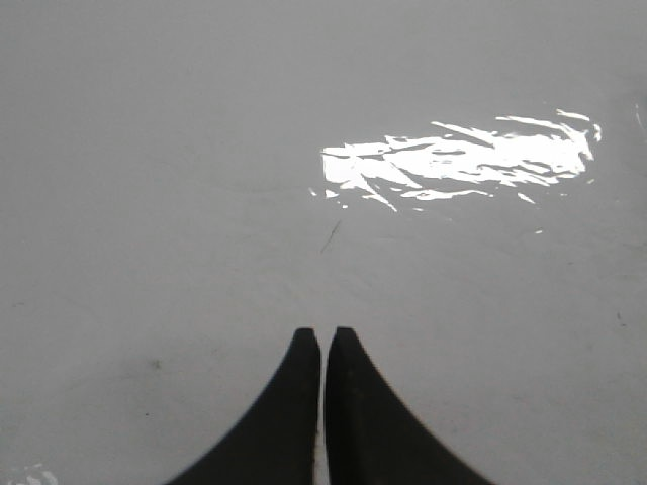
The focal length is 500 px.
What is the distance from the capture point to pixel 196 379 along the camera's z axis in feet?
0.62

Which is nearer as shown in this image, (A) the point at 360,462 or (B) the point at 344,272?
(A) the point at 360,462

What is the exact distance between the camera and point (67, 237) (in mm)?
210

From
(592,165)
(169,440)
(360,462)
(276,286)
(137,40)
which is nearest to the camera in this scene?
(360,462)

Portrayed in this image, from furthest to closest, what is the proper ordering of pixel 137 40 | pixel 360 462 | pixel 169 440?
pixel 137 40 → pixel 169 440 → pixel 360 462

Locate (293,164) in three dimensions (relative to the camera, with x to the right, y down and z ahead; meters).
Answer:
(-0.014, -0.026, 0.227)

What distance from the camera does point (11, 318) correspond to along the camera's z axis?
19.7 centimetres

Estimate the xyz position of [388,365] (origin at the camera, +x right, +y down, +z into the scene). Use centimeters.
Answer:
(2.5, 5.5, 19.3)

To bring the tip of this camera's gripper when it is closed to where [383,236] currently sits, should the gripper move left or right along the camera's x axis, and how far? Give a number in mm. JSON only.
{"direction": "right", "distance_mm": 26}

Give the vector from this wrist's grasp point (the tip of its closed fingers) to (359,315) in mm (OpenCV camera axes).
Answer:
(15, 5, 85)

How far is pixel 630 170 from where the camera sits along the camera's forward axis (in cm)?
23.1

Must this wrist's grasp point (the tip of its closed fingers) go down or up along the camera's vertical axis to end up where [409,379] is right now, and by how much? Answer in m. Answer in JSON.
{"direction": "down", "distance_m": 0.027}

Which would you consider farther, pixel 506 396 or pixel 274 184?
pixel 274 184

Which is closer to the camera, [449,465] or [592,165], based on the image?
[449,465]

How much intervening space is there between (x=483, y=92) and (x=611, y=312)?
0.12 meters

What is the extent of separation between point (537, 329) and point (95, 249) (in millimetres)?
183

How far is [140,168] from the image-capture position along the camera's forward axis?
223mm

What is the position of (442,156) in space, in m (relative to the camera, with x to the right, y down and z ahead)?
(0.055, -0.031, 0.231)

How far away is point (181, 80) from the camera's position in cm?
24.2

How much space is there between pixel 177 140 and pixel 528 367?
0.581 ft

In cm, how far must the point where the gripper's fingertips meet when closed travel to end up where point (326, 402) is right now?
1.1

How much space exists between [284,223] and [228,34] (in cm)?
10.8

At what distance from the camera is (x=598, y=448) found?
0.18 metres

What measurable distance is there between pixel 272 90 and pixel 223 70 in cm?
2.7

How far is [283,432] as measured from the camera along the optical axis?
0.237 ft

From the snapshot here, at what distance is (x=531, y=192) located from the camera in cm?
22.4

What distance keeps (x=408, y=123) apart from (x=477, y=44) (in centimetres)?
6.0
